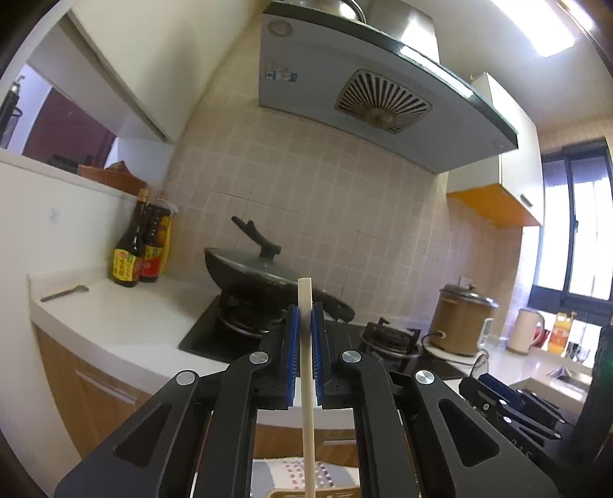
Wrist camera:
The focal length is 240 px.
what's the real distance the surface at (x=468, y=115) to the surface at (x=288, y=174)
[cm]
around 69.4 cm
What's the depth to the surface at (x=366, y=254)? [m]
around 0.949 m
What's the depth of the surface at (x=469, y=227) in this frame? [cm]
around 105.5 cm
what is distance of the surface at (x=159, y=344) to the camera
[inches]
around 13.2 in
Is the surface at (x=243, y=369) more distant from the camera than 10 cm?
no
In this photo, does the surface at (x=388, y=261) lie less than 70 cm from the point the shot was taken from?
no
